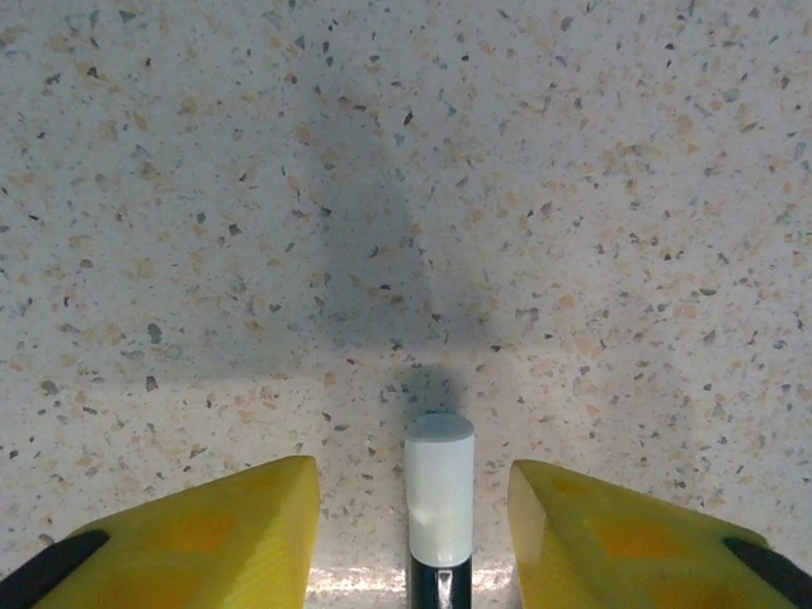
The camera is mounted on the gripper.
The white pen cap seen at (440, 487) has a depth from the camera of 4 inches.
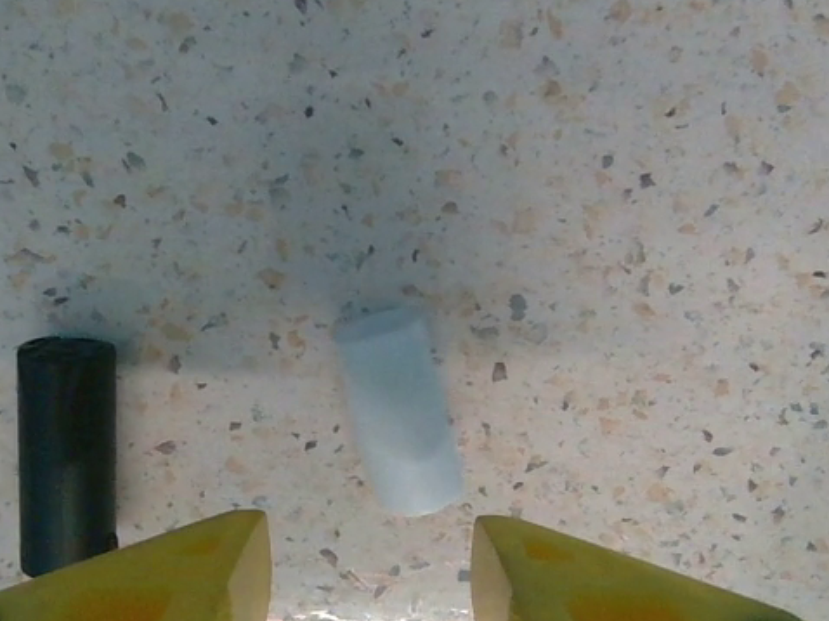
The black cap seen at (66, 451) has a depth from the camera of 4 inches.
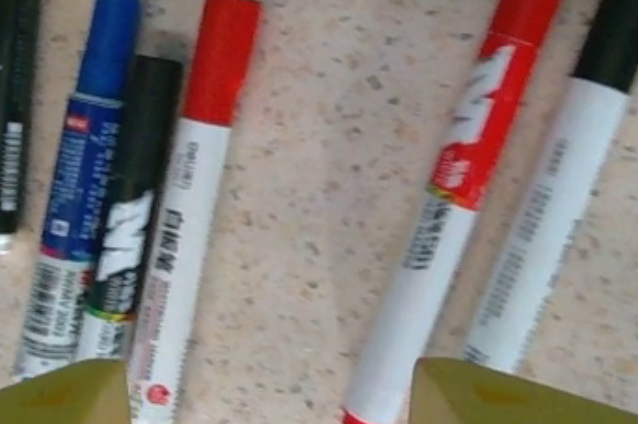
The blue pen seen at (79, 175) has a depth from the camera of 9 inches.
